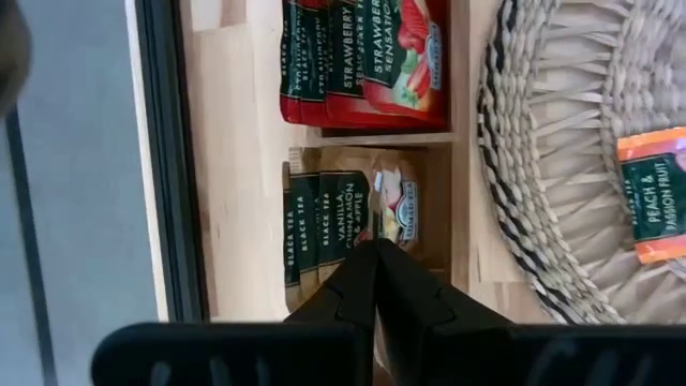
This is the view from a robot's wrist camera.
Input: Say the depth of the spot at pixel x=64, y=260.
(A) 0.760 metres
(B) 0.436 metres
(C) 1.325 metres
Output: (C)
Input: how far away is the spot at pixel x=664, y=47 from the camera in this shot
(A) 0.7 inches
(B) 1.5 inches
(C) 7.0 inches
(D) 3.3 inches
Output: (C)
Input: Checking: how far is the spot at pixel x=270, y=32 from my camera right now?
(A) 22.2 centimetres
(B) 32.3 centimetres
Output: (A)
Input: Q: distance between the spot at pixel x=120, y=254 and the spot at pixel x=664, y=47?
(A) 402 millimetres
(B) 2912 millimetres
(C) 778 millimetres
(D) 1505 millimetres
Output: (D)
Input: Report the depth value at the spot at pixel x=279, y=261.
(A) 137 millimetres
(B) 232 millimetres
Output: (B)
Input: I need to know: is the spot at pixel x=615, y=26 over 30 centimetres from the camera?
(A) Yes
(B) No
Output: (B)
